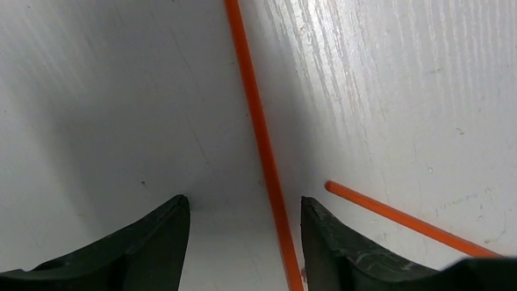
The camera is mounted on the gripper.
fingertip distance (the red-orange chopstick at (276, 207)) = 1.6 centimetres
